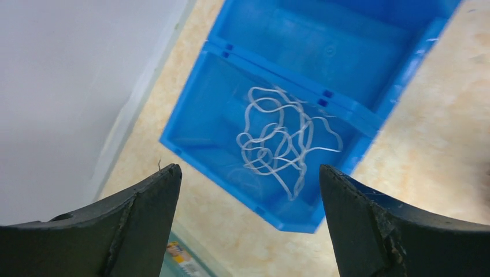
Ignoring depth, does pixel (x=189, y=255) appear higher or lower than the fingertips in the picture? lower
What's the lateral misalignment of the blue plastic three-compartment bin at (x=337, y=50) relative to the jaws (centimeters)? 13.0 cm right
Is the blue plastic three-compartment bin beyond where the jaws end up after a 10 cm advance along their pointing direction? yes
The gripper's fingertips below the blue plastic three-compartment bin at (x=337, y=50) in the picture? yes
